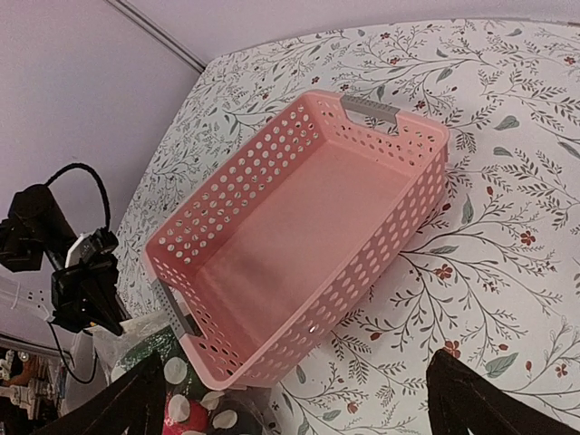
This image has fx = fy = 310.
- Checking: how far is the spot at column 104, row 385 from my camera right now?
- 56.1 cm
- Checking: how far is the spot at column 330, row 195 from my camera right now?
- 37.2 cm
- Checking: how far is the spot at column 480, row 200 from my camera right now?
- 27.4 cm
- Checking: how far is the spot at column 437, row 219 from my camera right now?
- 29.6 cm
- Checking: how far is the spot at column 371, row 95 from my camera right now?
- 41.3 cm
